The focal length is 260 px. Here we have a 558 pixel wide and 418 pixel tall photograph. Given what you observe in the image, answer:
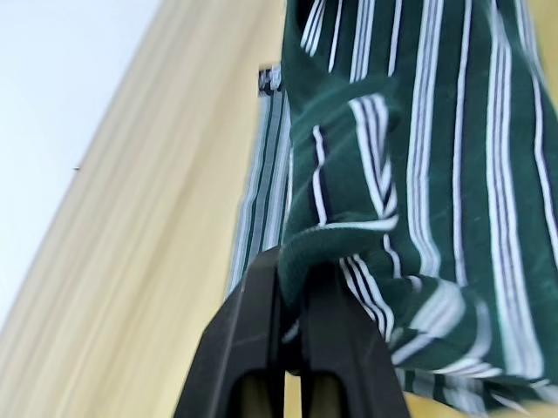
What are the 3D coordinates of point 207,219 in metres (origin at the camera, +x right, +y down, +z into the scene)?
(-0.092, -0.007, 0.320)

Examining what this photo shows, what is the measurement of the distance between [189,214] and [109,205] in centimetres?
26.4

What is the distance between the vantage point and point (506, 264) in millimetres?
135

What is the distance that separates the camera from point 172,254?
33.6cm

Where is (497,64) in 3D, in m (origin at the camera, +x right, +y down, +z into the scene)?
(0.141, -0.106, 0.172)

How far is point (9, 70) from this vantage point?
0.58 meters

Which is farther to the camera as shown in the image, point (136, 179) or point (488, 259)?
point (136, 179)

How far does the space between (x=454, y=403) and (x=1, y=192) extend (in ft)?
2.96

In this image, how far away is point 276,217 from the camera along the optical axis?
253mm

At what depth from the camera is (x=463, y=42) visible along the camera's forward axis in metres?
0.19

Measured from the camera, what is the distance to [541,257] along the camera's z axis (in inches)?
5.16

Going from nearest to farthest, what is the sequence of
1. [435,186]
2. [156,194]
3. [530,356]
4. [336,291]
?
[336,291] < [530,356] < [435,186] < [156,194]

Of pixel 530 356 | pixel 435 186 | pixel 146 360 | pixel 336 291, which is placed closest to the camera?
pixel 336 291

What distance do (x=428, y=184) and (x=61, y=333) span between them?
57.3 cm

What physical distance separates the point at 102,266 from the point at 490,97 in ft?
1.73

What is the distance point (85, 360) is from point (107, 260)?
0.15 metres

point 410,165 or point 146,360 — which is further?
point 146,360

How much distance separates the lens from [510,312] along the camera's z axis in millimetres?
128

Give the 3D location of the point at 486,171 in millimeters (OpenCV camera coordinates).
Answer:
(118, -31, 153)

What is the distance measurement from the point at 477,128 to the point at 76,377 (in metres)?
0.53

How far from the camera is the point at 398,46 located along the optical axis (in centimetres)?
20.9

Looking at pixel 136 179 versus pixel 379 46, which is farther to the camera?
pixel 136 179

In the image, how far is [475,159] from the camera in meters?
0.16
